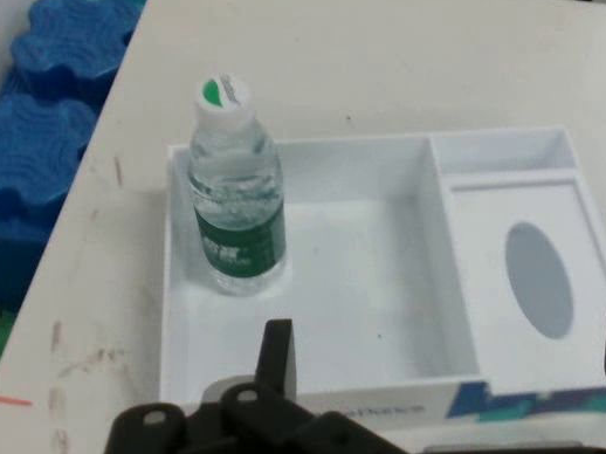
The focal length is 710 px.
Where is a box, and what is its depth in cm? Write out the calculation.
Pixel: (448, 288)
Edge pixels: (382, 137), (398, 425)
Size in the image = √((398 - 382)² + (425 - 137)²) = 288 px
Physical size ≈ 20.7 cm
Depth = focal length · physical size / size in the image = 710 · 20.7 / 288 = 51.0 cm
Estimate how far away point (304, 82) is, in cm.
66.2
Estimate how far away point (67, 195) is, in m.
0.622
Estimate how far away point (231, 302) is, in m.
0.531
